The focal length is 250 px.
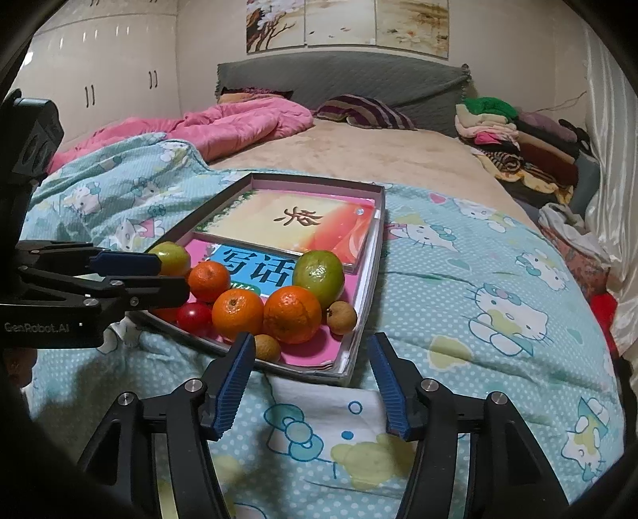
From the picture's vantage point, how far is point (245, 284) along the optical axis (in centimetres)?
22.1

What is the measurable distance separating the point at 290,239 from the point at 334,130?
3.209ft

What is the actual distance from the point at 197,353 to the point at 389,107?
1614 millimetres

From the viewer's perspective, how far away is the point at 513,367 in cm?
13.2

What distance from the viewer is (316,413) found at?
0.400 ft

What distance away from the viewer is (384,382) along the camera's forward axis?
0.287ft

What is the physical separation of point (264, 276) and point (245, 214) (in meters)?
0.12

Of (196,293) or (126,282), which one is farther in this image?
(196,293)

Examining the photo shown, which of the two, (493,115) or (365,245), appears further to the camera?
(493,115)

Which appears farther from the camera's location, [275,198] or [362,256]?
[275,198]

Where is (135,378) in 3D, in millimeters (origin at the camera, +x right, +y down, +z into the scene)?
(-139, 82, 140)

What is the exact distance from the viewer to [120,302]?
0.09 metres

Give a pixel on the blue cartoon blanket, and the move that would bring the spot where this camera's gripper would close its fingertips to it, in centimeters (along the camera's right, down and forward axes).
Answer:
(479, 280), offset (17.3, -3.0, 9.1)

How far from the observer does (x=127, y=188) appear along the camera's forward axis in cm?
35.0

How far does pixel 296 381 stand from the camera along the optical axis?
0.426ft

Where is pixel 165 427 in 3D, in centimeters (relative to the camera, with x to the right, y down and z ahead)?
(-4.9, 5.0, 5.7)

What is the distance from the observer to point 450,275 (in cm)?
22.3

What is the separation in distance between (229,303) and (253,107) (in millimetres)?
1389
